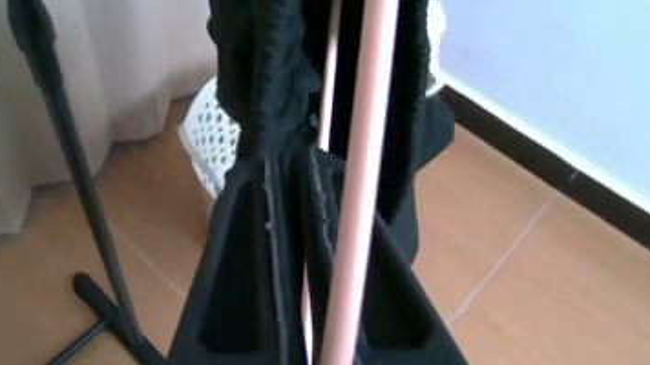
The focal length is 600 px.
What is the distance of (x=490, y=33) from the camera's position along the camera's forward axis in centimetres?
144.4

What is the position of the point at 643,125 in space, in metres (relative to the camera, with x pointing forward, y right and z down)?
(1.286, 0.634, -0.115)

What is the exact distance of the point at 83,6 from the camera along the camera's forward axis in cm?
100.1

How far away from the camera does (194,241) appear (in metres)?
1.309

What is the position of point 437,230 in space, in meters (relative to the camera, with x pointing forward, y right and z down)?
(1.393, 0.250, 0.112)

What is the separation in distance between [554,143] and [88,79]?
105.8cm

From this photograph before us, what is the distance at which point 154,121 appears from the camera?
1.372 meters

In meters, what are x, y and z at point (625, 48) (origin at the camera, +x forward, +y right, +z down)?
(1.238, 0.575, -0.260)

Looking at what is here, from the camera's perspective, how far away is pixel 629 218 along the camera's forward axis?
1401 millimetres

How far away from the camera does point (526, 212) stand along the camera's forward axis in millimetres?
1450

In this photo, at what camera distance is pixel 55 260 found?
121.7 centimetres

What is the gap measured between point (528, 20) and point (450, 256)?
1.775 feet

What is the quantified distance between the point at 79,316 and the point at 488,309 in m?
0.852

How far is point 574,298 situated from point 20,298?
1169 mm

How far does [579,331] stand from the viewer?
4.218ft

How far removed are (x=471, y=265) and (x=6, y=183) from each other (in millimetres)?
1005

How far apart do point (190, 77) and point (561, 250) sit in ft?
3.082

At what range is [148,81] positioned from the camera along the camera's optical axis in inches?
49.54
